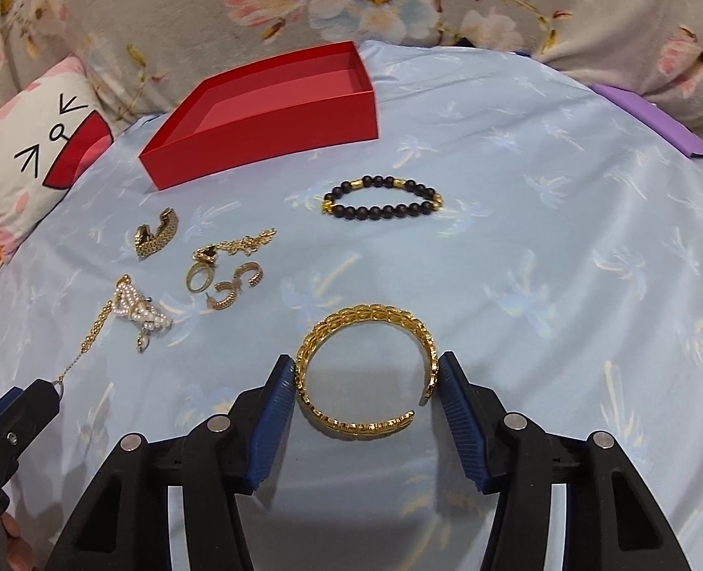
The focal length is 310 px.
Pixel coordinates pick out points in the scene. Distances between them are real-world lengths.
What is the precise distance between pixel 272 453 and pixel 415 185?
18.1 centimetres

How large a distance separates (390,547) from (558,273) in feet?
0.50

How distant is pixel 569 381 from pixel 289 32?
62.6 cm

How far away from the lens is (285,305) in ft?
0.52

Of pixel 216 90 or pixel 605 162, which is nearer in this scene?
pixel 605 162

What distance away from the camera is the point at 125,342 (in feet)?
0.52

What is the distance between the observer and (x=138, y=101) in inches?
19.16

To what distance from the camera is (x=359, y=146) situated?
10.35 inches

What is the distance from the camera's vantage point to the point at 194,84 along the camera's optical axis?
488mm

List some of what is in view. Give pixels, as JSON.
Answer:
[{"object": "black bead bracelet", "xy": [383, 196]}, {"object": "gold cuff bangle", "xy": [368, 370]}, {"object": "purple strip", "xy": [651, 120]}]

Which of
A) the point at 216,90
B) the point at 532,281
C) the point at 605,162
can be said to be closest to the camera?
the point at 532,281

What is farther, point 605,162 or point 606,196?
point 605,162

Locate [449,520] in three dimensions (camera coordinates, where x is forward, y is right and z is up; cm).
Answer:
(8.5, 3.3, -8.3)

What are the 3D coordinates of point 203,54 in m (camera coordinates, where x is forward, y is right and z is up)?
(0.433, -0.292, 0.440)

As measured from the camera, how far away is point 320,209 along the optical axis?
20.8 cm

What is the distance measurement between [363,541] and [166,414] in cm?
10.7

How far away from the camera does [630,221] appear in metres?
0.16

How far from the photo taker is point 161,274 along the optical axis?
0.632ft
